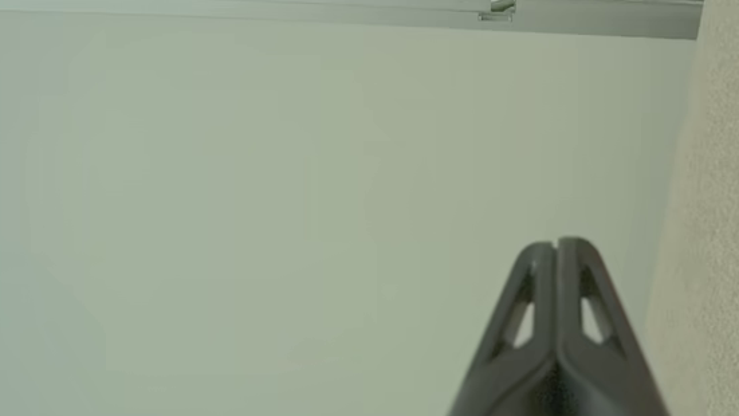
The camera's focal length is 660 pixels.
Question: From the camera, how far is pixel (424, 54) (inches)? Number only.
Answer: 28

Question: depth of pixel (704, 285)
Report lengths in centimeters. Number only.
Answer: 32

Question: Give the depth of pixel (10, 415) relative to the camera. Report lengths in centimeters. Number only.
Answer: 107

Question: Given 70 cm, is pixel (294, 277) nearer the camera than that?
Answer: no

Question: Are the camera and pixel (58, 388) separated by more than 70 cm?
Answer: yes

